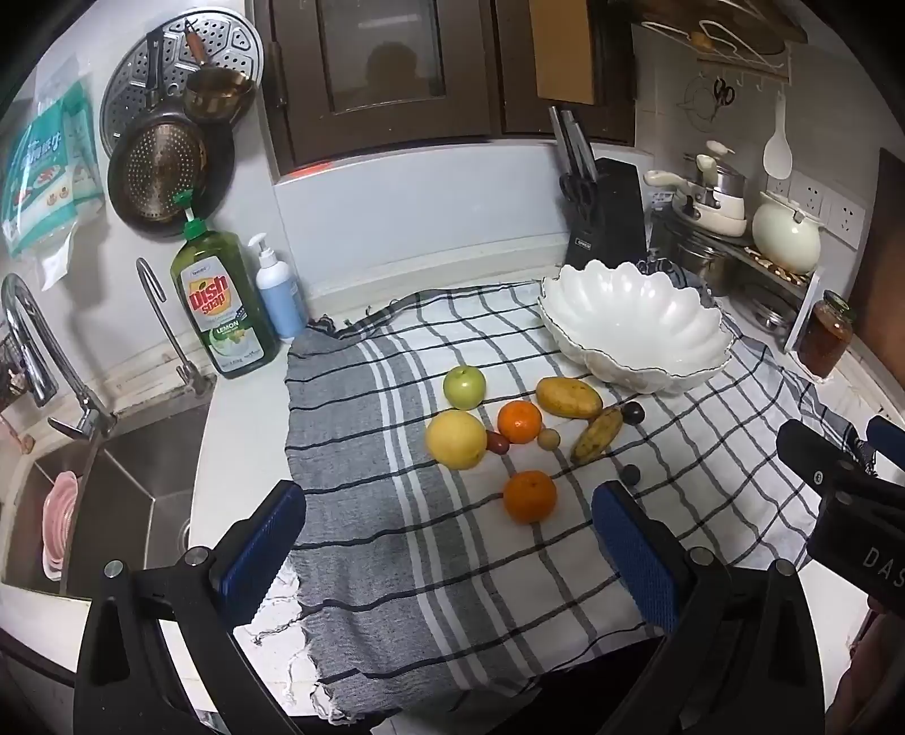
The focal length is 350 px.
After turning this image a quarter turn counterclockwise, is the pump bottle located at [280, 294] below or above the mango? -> below
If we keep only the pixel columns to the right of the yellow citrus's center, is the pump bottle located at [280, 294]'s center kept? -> no
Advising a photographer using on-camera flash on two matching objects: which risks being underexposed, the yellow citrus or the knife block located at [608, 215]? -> the knife block
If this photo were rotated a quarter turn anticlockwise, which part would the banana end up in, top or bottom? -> top
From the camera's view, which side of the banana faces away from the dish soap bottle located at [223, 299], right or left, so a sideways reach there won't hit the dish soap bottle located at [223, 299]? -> right
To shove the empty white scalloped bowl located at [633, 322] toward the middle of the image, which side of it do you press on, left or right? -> right
